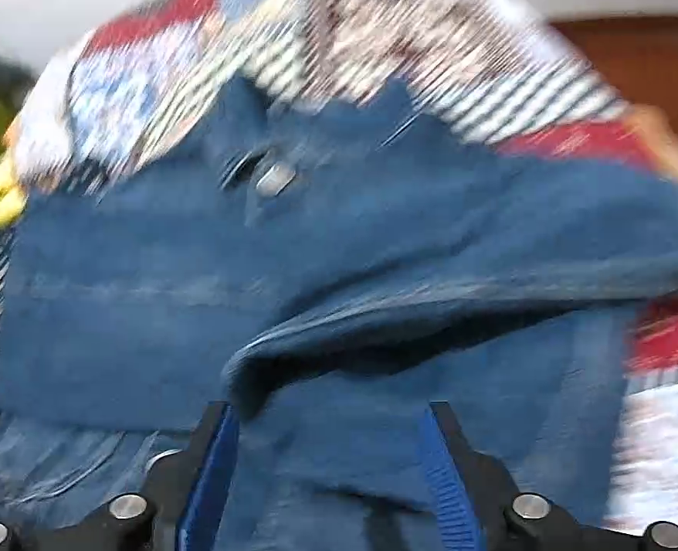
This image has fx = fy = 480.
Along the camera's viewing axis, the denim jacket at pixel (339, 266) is 29.3 cm out.
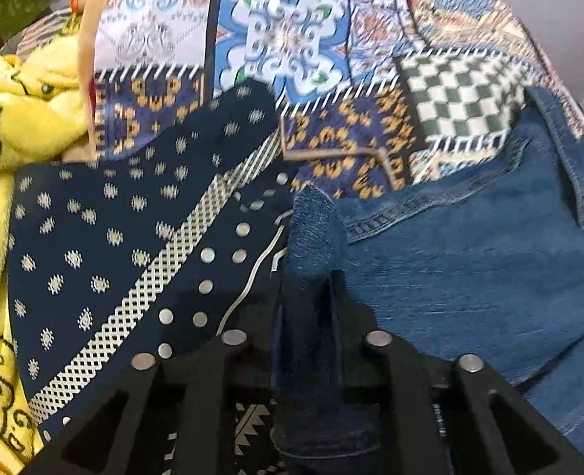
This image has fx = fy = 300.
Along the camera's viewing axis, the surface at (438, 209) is 15.2 cm out.
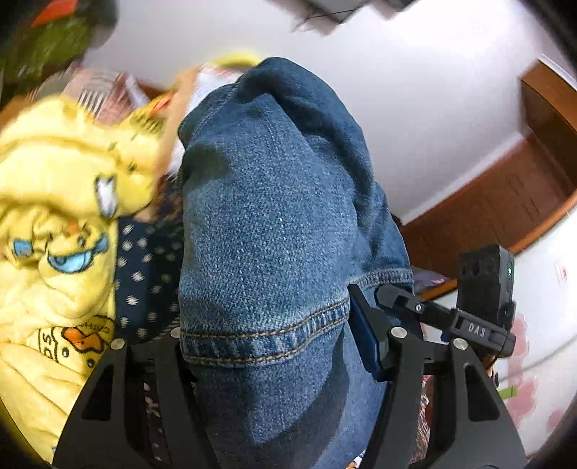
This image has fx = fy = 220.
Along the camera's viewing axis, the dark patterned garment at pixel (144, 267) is 21.4 cm out.
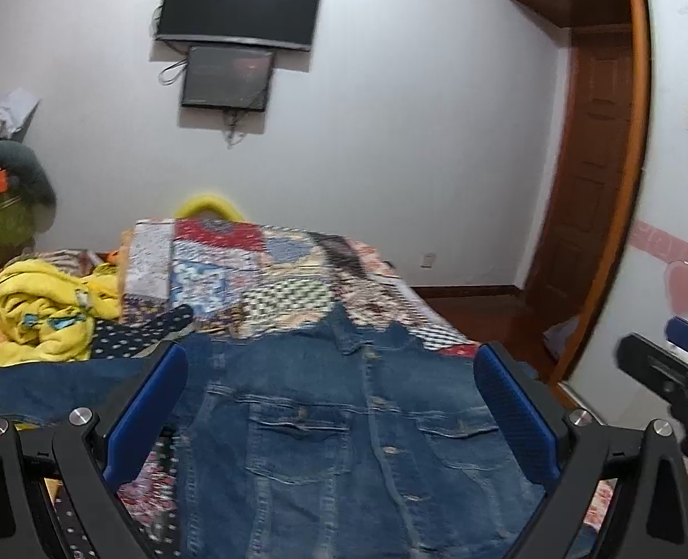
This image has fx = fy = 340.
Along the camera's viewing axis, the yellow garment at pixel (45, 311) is 41.1 cm out.
